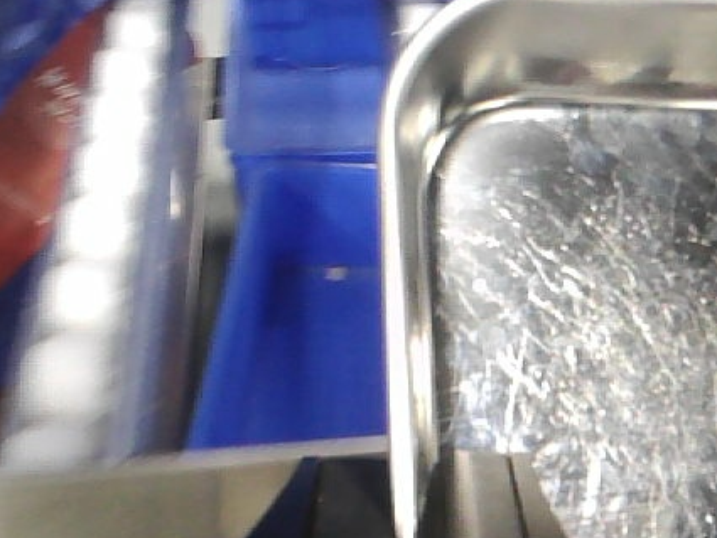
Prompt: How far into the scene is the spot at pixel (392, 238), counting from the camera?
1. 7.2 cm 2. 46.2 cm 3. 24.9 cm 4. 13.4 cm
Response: 4

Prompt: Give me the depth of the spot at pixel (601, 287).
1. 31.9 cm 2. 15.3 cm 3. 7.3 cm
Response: 2

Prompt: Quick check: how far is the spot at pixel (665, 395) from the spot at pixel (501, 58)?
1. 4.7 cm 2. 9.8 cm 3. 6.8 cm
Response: 3

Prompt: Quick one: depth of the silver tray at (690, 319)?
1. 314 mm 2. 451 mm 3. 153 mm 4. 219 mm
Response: 3

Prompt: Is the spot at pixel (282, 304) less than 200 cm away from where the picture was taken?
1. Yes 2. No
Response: 1

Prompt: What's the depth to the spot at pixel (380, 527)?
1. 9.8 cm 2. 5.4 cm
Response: 1

